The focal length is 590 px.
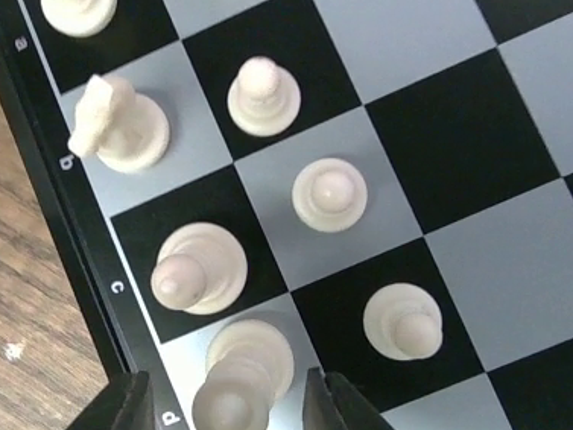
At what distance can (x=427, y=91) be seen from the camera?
13.4cm

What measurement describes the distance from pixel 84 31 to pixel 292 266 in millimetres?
72

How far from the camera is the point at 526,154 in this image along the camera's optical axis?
0.133 m

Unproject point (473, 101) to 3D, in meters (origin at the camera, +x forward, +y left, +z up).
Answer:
(0.134, -0.040, 0.025)

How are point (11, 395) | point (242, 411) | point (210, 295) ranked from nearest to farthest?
point (242, 411) < point (210, 295) < point (11, 395)

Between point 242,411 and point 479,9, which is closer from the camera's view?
point 242,411

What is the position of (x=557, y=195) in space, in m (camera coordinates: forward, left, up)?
(0.133, -0.057, 0.004)

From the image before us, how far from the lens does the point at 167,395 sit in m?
0.133

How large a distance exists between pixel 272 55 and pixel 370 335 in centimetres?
6.5

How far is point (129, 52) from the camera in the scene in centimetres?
13.5

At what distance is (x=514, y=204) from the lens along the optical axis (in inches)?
5.24

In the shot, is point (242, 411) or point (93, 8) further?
point (93, 8)

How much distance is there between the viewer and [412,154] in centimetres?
13.4

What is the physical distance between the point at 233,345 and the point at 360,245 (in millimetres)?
35

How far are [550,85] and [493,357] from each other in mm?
60

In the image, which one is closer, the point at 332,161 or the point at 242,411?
the point at 242,411

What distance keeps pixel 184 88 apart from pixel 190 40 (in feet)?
0.038

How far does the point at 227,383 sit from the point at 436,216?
6.2 centimetres

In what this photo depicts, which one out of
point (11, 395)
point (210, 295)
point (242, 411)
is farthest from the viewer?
point (11, 395)

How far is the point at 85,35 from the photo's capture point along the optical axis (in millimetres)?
134

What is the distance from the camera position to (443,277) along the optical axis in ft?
0.436

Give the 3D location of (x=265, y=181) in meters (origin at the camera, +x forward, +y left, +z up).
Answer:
(0.134, 0.005, 0.008)

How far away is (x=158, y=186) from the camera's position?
0.134m
